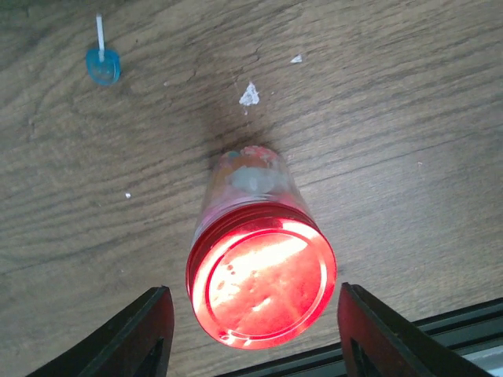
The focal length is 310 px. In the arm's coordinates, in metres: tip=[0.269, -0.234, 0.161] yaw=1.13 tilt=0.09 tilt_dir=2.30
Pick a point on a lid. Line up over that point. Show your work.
Lid: pixel (259, 286)
Where the gripper would land: (253, 256)
Gap right in the image: about 0.002 m
Gap up in the image: about -0.014 m
Image right, in the arm's axes = (cos(yaw), sin(yaw)) = (cos(1.13), sin(1.13)) = (0.427, 0.904)
Image up, in the arm's axes = (-sin(yaw), cos(yaw)) = (-0.904, 0.427)
Move = gap right * image right + gap up * image up = 0.002 * (0.427, 0.904) + (-0.014) * (-0.904, 0.427) = (0.014, -0.004) m
Goal = tip + move = (0.269, -0.234) + (0.014, -0.004) = (0.283, -0.238) m
Length of the move = sqrt(0.014^2 + (-0.004)^2) = 0.015 m
Lined up before the move (within 0.02 m)? 0.015 < 0.02, so yes
